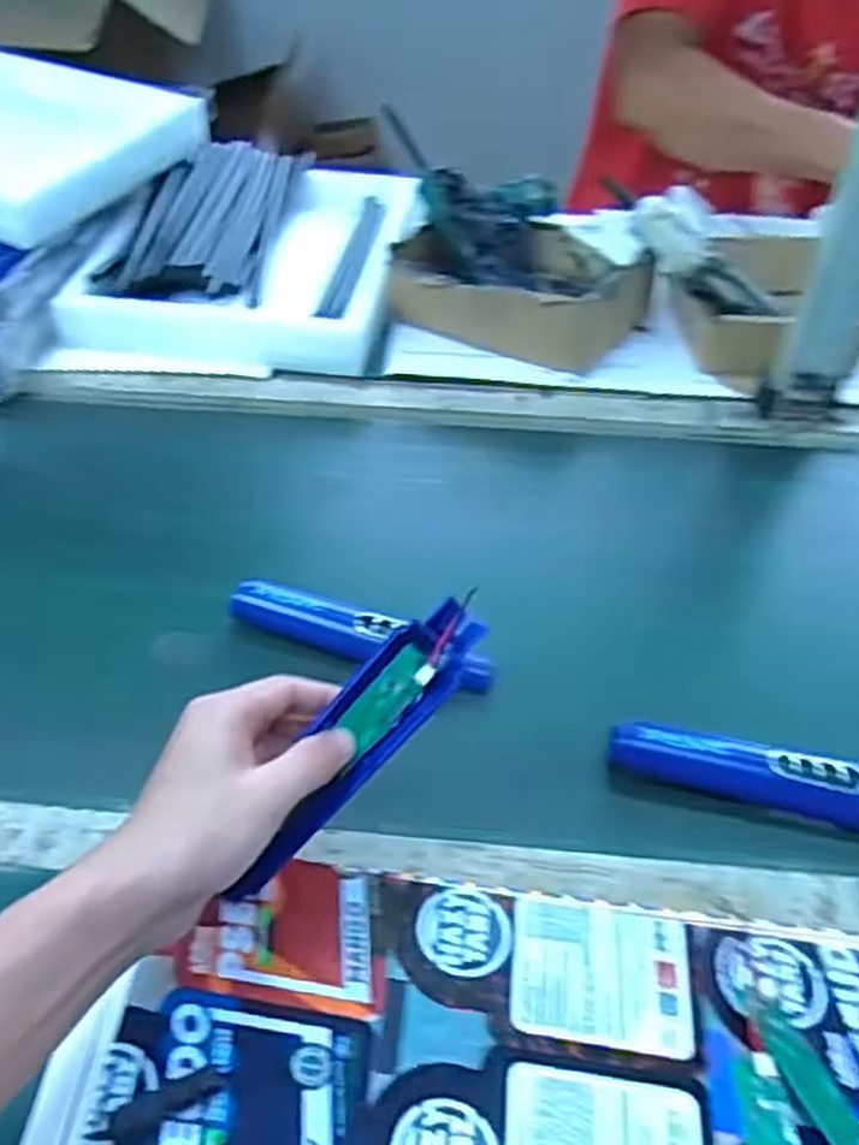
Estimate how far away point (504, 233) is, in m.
0.847
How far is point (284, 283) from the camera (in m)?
0.908
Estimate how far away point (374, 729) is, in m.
0.424
